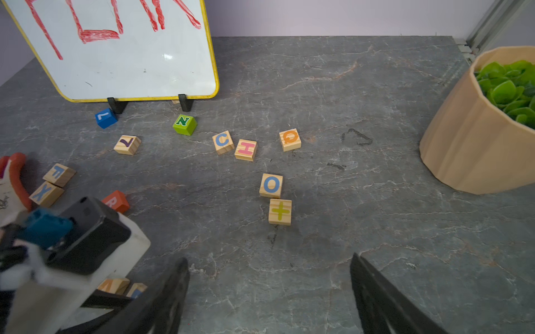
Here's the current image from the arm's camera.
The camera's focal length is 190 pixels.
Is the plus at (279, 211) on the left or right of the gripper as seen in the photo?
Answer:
right
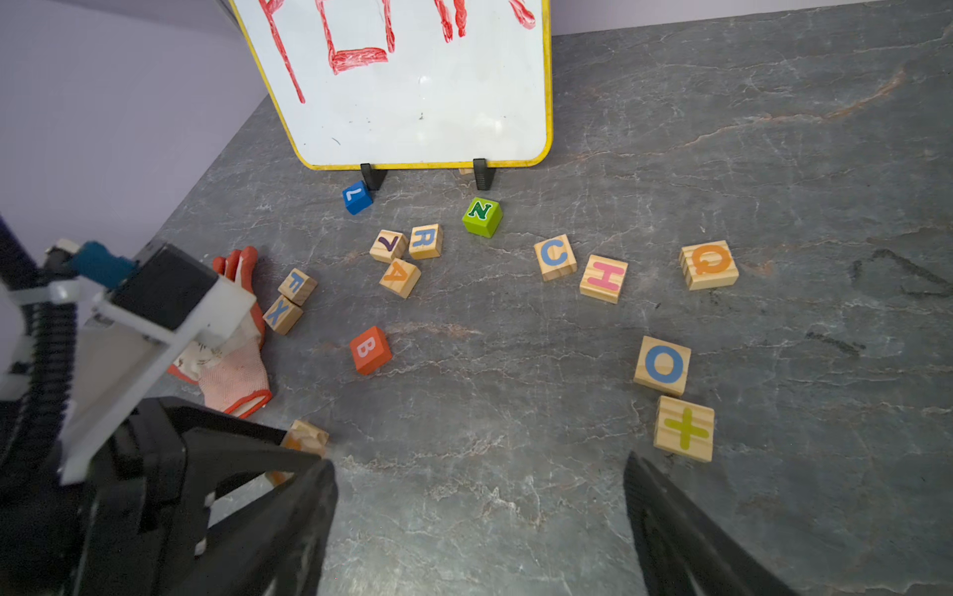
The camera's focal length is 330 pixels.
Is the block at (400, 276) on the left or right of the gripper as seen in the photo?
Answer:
left
